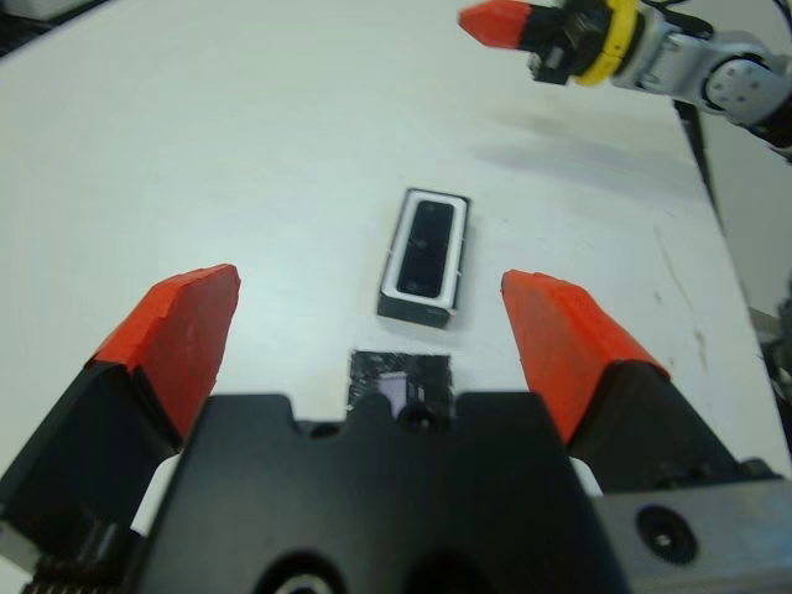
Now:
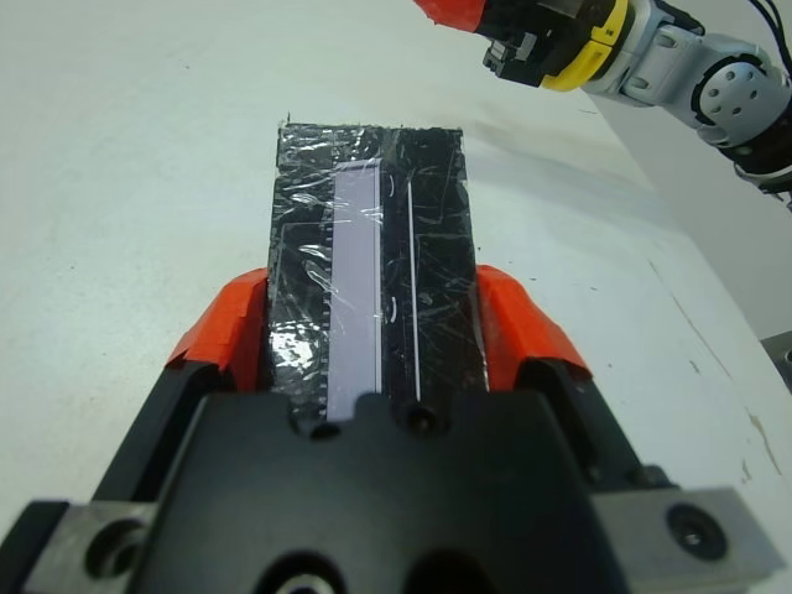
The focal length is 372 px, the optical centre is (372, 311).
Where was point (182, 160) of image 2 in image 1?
[317, 171]
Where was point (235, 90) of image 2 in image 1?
[346, 117]
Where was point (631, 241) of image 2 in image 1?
[644, 208]
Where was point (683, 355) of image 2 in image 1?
[650, 291]
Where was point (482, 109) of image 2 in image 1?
[538, 101]
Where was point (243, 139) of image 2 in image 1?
[351, 153]
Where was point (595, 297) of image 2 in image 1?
[587, 250]
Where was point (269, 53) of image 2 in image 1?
[369, 81]
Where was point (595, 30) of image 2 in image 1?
[606, 45]
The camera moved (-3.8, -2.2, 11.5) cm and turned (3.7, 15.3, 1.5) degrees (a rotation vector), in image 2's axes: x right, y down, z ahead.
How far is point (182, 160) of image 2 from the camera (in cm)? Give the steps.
Same point in image 1: (317, 171)
Lens distortion: small
With the camera's turn undone = (317, 171) rotated by (-3.7, -15.3, -1.5) degrees = (208, 191)
Parallax in y = 191 − 160 = 31 px
Pixels from centre = 191 − 311 = -120 px
Depth = (focal length × move down − pixels from centre × move ahead) / parallax = (372 × (-2.2) − (-120) × 11.5) / 31 = (-818.4 − (-1380)) / 31 = 561.6 / 31 = 18.1 cm
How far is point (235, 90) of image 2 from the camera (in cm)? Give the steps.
Same point in image 1: (346, 117)
Lens distortion: small
With the camera's turn undone = (346, 117) rotated by (-3.7, -15.3, -1.5) degrees = (239, 139)
Parallax in y = 139 − 90 = 49 px
Pixels from centre = 139 − 311 = -172 px
Depth = (focal length × move down − pixels from centre × move ahead) / parallax = (372 × (-2.2) − (-172) × 11.5) / 49 = (-818.4 − (-1978)) / 49 = 1159.6 / 49 = 23.7 cm
